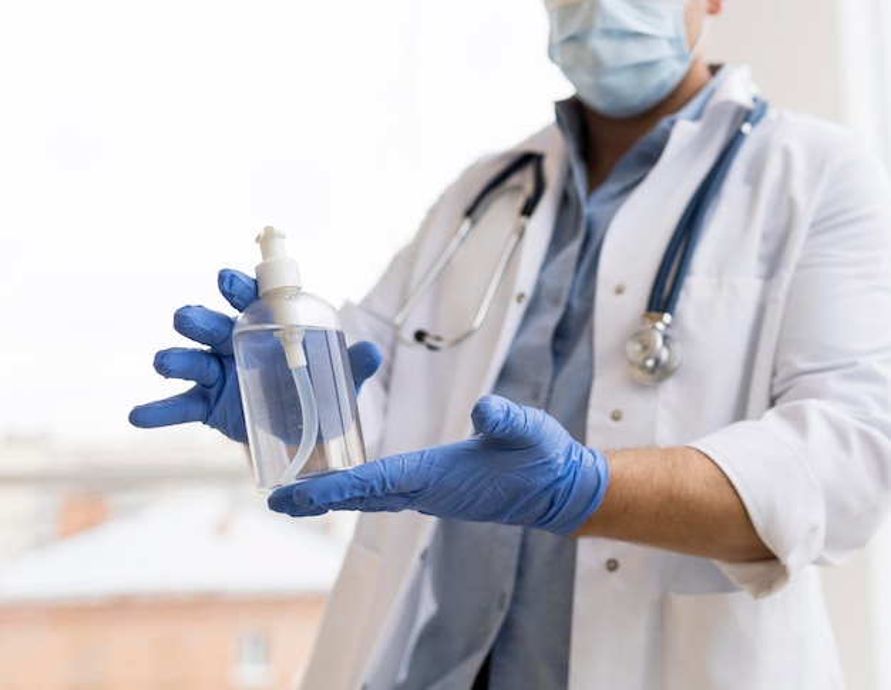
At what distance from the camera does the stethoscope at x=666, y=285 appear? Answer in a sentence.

The stethoscope at x=666, y=285 sits 126.2 cm from the camera.

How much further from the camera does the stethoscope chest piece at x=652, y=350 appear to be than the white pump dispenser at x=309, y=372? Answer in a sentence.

The distance from the camera to the stethoscope chest piece at x=652, y=350 exceeds that to the white pump dispenser at x=309, y=372 by 18.8 cm.

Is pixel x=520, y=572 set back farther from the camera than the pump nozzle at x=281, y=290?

Yes

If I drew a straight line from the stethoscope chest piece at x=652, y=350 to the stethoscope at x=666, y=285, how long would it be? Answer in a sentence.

A string stretched from the stethoscope chest piece at x=652, y=350 to the stethoscope at x=666, y=285 would measure 6.9 cm.

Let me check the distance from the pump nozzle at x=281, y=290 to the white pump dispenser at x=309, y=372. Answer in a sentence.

In the real scene, the pump nozzle at x=281, y=290 and the white pump dispenser at x=309, y=372 are separated by 5.6 cm, point to point.

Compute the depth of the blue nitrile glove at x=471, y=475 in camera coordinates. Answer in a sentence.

From the viewpoint of this photo, the blue nitrile glove at x=471, y=475 is 101.2 cm away.

